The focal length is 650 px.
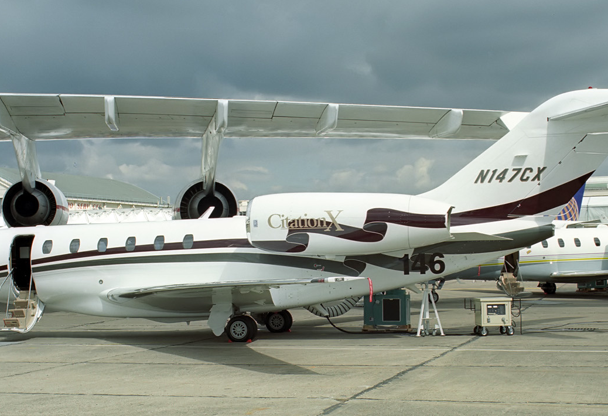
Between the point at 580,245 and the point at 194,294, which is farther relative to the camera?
the point at 580,245

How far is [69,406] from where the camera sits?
8.09 meters

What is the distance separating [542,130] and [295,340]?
6.93 meters

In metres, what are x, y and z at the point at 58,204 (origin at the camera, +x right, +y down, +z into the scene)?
(-7.02, -0.09, 18.81)

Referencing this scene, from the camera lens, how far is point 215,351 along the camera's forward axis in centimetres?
1294

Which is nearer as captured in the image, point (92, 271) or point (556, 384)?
point (556, 384)

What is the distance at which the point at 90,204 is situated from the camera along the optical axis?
60.8 meters

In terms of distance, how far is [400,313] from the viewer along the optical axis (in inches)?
604

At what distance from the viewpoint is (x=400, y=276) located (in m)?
13.9

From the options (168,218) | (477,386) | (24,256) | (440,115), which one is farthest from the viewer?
(168,218)

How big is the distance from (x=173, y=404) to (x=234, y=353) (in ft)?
14.7

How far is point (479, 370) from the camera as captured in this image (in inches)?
390

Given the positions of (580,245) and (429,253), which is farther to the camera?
(580,245)

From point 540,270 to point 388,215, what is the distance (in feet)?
46.3

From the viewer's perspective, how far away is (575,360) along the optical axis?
10.6 m

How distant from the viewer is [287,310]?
1647cm

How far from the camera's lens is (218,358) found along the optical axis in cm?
1190

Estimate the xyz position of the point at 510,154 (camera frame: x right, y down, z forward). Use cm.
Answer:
(422, -108, 1309)

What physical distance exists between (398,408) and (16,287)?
11.9 metres

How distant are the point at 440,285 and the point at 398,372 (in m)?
16.8

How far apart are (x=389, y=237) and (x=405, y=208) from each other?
0.67 m

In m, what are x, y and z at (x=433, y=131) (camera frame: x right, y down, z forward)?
(4.43, -2.61, 22.06)

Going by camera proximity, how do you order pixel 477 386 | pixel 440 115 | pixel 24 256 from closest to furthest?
pixel 477 386 → pixel 24 256 → pixel 440 115
